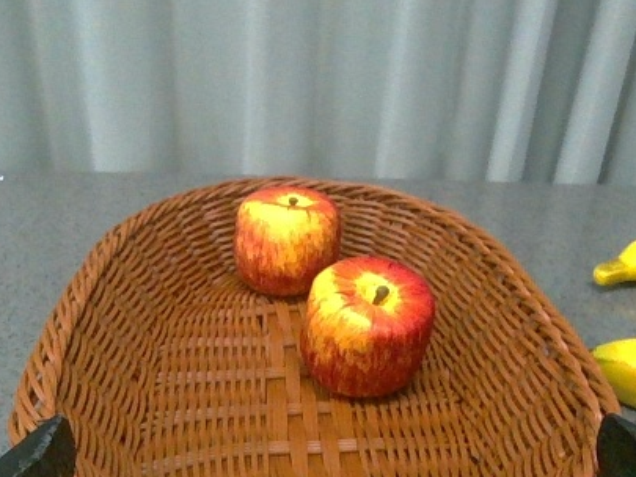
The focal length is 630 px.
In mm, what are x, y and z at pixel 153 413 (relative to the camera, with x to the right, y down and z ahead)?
(-82, 87, 300)

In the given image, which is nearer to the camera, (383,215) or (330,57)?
(383,215)

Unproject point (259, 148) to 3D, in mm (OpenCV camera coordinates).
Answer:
(-62, -94, 670)

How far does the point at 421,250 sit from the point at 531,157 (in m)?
0.345

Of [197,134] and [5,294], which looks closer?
[5,294]

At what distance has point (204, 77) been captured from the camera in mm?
663

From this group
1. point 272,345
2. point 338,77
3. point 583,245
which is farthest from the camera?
point 338,77

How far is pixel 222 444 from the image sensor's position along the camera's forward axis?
0.286m

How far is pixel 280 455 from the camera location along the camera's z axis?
0.283 meters

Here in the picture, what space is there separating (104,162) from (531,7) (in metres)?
0.452

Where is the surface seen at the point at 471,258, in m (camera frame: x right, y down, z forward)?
(0.090, 0.012, 0.380)

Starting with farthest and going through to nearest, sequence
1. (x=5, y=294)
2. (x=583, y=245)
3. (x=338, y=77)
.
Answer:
(x=338, y=77), (x=583, y=245), (x=5, y=294)

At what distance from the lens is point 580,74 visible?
0.673 metres

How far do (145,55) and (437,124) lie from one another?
1.018 feet

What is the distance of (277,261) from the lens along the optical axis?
37.9 centimetres

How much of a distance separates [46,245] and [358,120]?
351 millimetres

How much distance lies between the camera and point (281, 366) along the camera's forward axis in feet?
1.132

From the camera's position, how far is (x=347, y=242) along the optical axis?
44.9cm

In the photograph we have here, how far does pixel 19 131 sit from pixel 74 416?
0.520m

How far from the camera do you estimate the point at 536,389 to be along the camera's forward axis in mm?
284

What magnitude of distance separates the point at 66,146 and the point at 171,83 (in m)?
0.141

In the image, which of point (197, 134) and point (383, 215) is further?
point (197, 134)

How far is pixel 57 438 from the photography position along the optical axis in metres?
0.090
